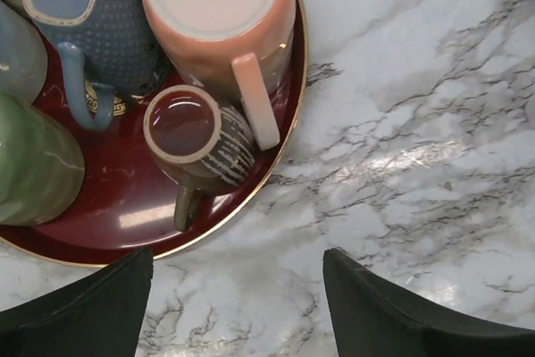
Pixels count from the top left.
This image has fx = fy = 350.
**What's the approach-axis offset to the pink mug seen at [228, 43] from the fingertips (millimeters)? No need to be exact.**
101

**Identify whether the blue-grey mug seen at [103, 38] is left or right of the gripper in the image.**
left

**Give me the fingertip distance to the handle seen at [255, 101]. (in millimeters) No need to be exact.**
100

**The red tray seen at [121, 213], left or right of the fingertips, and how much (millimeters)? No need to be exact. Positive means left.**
95

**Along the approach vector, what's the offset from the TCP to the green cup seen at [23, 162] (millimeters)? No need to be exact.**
69

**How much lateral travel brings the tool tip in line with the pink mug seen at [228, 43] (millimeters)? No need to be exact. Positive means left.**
6

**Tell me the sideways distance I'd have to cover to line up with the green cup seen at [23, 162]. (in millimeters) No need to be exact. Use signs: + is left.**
124

